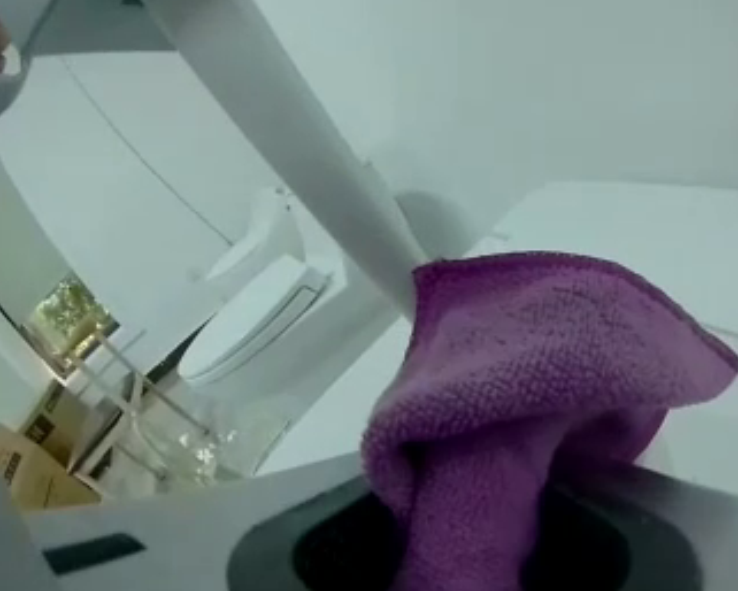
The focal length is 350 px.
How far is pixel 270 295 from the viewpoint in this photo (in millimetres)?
864

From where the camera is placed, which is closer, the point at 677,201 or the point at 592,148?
the point at 677,201

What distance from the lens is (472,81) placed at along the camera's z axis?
0.55 m

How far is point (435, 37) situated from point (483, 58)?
0.12 meters

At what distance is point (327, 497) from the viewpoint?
77mm

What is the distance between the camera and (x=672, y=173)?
13.26 inches

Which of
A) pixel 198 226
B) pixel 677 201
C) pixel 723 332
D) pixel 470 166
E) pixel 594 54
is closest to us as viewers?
pixel 723 332

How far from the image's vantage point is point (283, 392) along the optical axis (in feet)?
2.99

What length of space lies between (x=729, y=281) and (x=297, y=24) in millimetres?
1215

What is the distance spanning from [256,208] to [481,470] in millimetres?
1995

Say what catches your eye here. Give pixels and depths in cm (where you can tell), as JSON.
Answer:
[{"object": "purple cloth", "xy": [529, 375], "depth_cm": 6.4}, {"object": "toilet brush handle", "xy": [286, 123]}]

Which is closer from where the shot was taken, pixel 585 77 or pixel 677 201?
pixel 677 201

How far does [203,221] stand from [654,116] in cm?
241.4

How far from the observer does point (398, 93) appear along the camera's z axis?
2.491ft

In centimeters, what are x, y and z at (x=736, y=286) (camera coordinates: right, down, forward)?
(27.9, -0.4, 17.2)

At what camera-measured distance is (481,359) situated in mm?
72

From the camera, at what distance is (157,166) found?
2060 millimetres

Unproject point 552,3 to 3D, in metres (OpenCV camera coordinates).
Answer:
(0.217, -0.394, 0.330)
